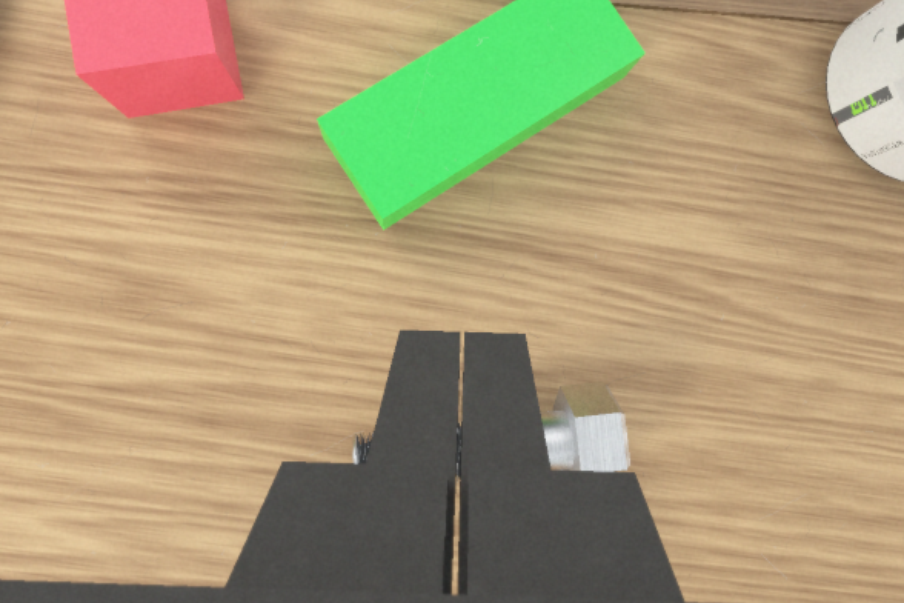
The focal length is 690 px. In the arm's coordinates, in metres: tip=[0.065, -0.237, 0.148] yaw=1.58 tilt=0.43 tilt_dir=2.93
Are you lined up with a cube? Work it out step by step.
Cube: pixel (149, 23)
Where the gripper would land: (436, 359)
Offset right in the image ≈ -0.095 m
Offset up in the image ≈ 0.101 m
Image right, in the arm's axes = (cos(yaw), sin(yaw)) = (cos(1.58), sin(1.58)) = (-0.009, 1.000)
Image up, in the arm's axes = (-sin(yaw), cos(yaw)) = (-1.000, -0.009)
Move = offset right × image right + offset up × image up = -0.095 × (-0.009, 1.000) + 0.101 × (-1.000, -0.009) = (-0.100, -0.096) m
Goal = tip + move = (0.065, -0.237) + (-0.100, -0.096) = (-0.035, -0.333) m
Length of the move = √((-0.100)² + (-0.096)²) = 0.139 m
Lined up (within 0.02 m)? 0.139 ≥ 0.02, so no
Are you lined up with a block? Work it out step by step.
Block: pixel (480, 94)
Where the gripper would land: (436, 359)
Offset right in the image ≈ 0.010 m
Offset up in the image ≈ 0.091 m
Image right, in the arm's axes = (cos(yaw), sin(yaw)) = (cos(1.58), sin(1.58)) = (-0.009, 1.000)
Image up, in the arm's axes = (-sin(yaw), cos(yaw)) = (-1.000, -0.009)
Move = offset right × image right + offset up × image up = 0.010 × (-0.009, 1.000) + 0.091 × (-1.000, -0.009) = (-0.091, 0.009) m
Goal = tip + move = (0.065, -0.237) + (-0.091, 0.009) = (-0.026, -0.228) m
Length of the move = √((-0.091)² + 0.009²) = 0.091 m
Lined up (within 0.02 m)? 0.091 ≥ 0.02, so no
